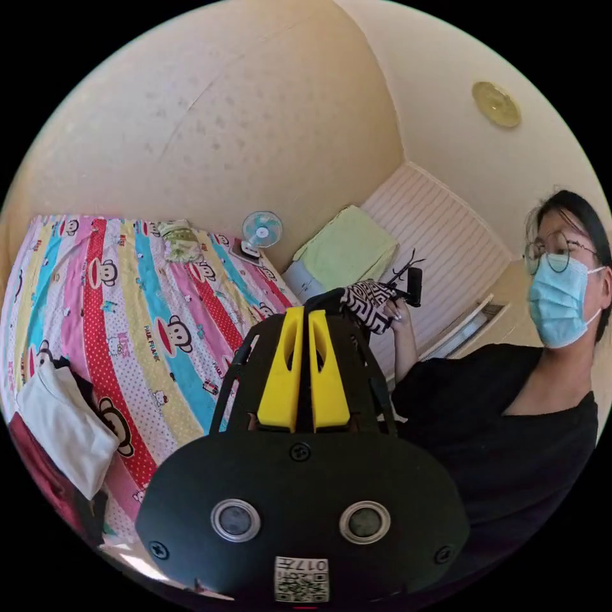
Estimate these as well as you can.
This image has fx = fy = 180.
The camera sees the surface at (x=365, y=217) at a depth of 180.9cm.
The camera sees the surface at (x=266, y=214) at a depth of 113.8cm.
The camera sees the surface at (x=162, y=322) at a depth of 55.1cm.
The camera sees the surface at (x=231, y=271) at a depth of 107.5cm.
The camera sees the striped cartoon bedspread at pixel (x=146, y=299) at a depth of 54.8cm.
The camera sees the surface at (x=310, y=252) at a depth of 206.4cm.
